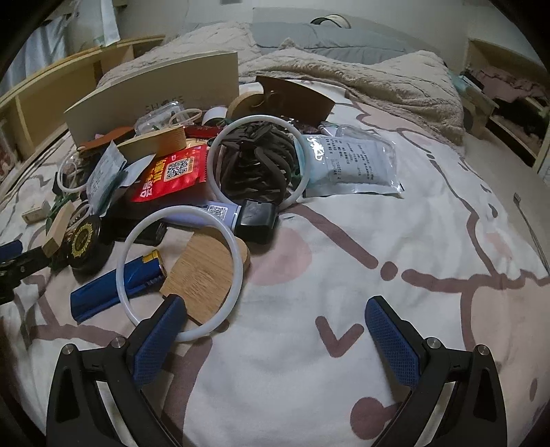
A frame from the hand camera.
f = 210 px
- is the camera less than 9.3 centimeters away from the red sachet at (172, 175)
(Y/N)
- N
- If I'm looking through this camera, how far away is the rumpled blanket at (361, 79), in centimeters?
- About 35.5 centimeters
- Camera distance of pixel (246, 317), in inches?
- About 4.0 inches
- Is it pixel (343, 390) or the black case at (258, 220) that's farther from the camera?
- The black case at (258, 220)
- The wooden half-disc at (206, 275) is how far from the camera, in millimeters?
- About 114 millimeters
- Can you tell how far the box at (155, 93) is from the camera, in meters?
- About 0.222 meters
